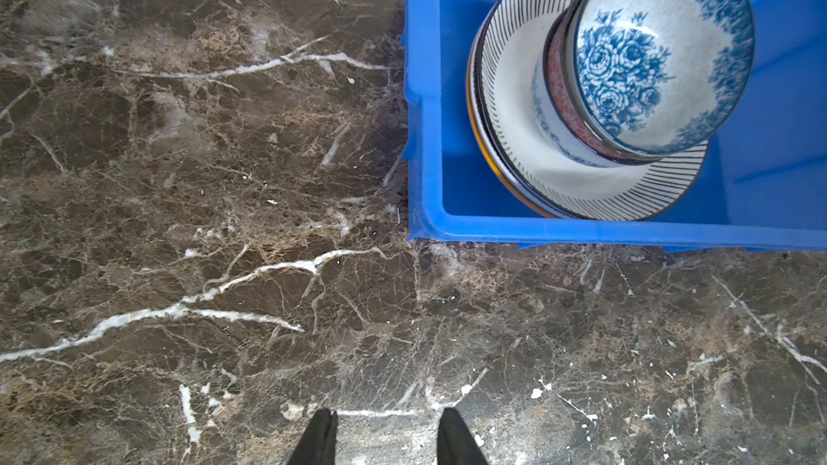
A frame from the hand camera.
Q1. Is the gap between the fingertips and the blue bin @ (771, 195) smaller than 20 centimetres?
A1. Nope

Q2. In the eye-in-hand camera, how far vertically is the blue floral bowl @ (657, 51) from the gripper's approach line? Round it. Reply in plain English.
A2. Offset is 10 centimetres up.

Q3. In the approach direction, what's the distance between the fingertips and the blue floral bowl @ (657, 51)? Round it. Reply in plain English.
A3. About 20 centimetres along the axis.

Q4. Right or left: which way to slide the gripper toward the blue floral bowl @ (657, 51)? Reply in plain English.
A4. Easy: right.

